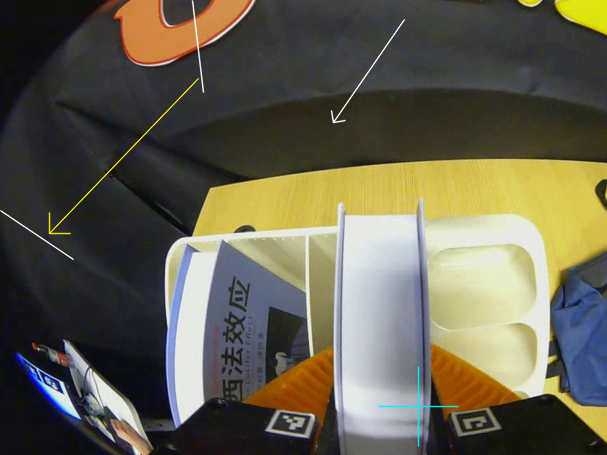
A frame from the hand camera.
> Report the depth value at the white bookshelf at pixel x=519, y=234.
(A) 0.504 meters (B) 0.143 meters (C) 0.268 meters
B
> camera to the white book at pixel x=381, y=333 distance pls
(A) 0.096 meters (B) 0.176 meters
A
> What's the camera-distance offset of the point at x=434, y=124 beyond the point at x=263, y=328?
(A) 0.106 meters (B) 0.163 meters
B
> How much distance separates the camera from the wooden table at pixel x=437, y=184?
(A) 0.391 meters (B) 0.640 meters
A
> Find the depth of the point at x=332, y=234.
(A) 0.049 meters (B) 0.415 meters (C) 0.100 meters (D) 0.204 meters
D
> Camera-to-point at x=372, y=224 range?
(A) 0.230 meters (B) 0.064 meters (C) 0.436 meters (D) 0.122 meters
D
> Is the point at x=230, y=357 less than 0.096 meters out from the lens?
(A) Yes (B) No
B
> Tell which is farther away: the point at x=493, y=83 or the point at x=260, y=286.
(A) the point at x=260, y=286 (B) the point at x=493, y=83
B
